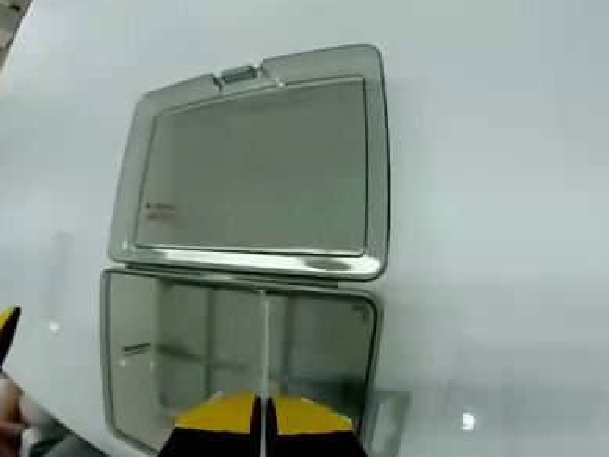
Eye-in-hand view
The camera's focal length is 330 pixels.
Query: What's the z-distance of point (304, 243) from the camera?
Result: 15.2 centimetres.
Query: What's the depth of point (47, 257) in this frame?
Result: 27.5 centimetres.
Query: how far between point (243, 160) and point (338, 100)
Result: 5.9 centimetres.
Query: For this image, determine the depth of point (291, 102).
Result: 16.7 centimetres.
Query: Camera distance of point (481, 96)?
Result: 15.8 centimetres.
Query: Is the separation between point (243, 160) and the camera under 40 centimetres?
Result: Yes.
